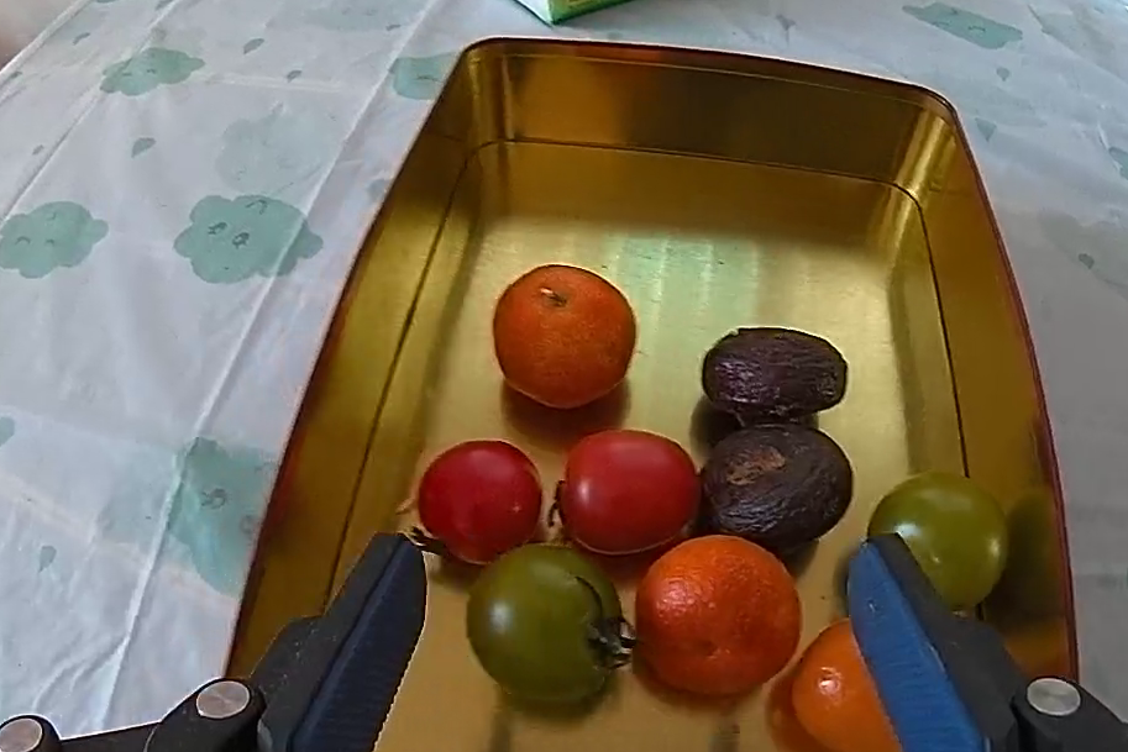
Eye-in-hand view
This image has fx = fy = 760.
To keep the dark fruit at pixel (775,480) from colliding with the orange fruit at pixel (562,325), which sideways direction in the image should it not be moved, left or right?
[A] left [B] right

A

Looking at the front of a transparency of this image, is the dark fruit at pixel (775,480) on the right or left of the orange fruit at pixel (562,325)?
[A] right [B] left

A

Say the gold tin tray at pixel (740,190) is blown rightward. Does it drift toward the edge or the middle of the image?
[A] the edge [B] the middle

A

